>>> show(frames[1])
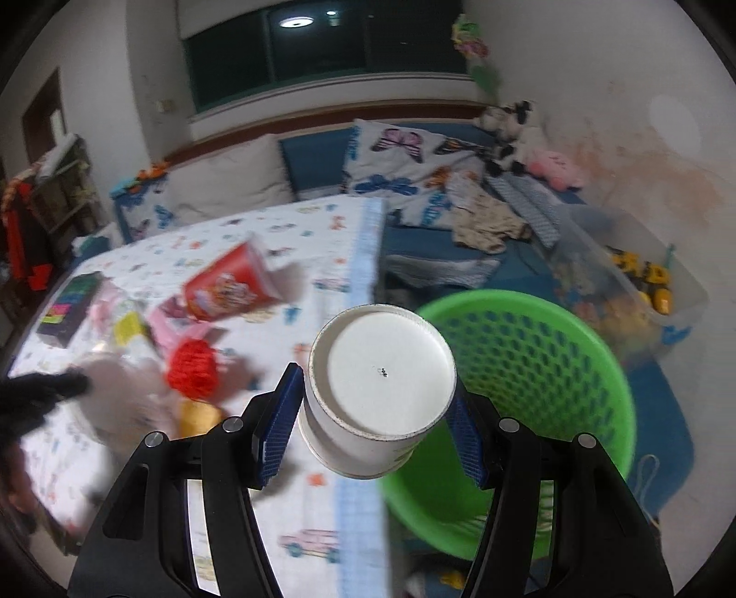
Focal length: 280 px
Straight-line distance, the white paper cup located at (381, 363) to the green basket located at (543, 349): 0.287 m.
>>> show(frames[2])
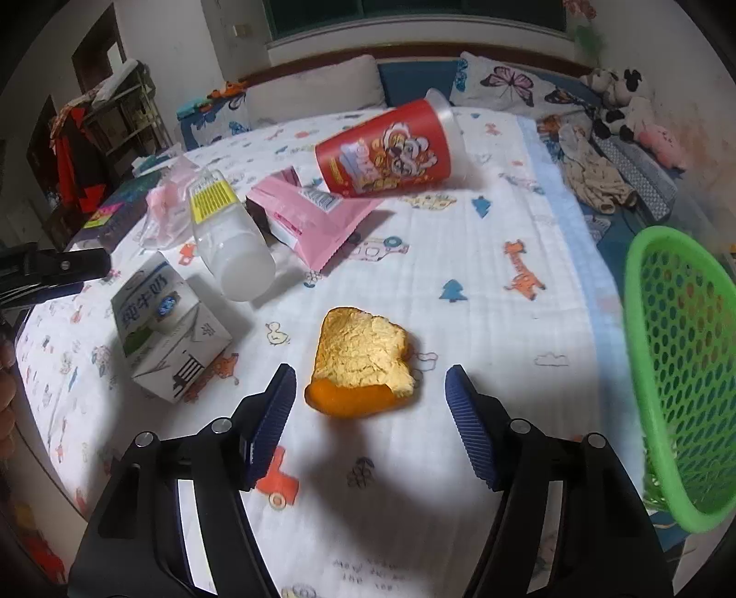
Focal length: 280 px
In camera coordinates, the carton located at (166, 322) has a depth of 0.129 m.
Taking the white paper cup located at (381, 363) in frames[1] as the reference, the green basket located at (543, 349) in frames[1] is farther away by 0.196 m.
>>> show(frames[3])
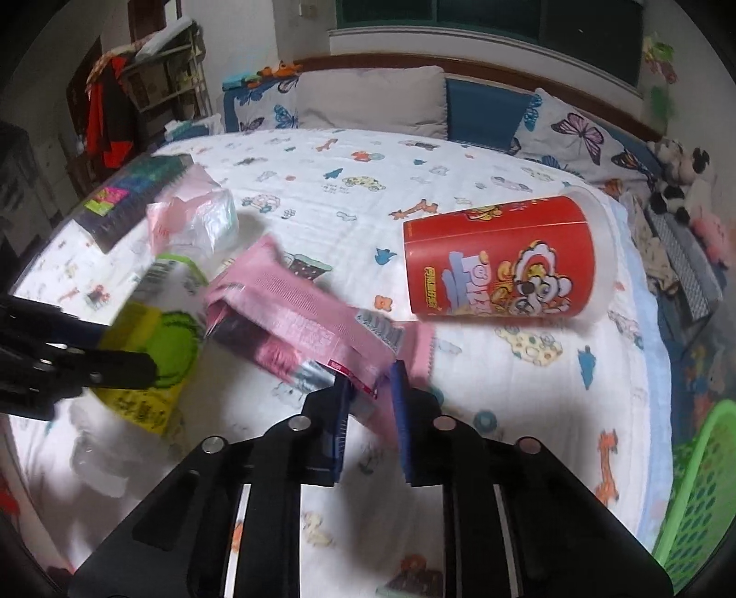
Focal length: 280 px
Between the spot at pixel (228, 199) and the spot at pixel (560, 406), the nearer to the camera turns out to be the spot at pixel (560, 406).
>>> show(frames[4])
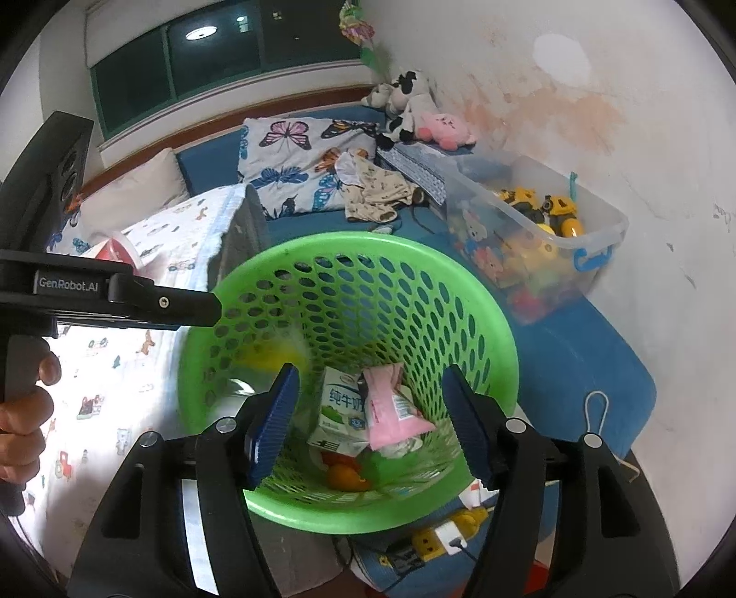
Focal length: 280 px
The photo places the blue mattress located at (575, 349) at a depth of 0.495 m.
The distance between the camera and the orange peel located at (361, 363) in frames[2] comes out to 0.125 m.
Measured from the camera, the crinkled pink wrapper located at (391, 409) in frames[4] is 0.314 m away.
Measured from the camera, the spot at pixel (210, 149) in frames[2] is 0.506 m away.
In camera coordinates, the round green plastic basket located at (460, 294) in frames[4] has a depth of 0.253 m.
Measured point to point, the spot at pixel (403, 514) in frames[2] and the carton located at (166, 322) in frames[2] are 0.156 m apart.
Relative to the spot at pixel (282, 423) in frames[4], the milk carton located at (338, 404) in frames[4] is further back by 0.226 m.
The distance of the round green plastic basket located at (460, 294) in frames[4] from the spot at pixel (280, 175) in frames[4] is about 1.017 m.
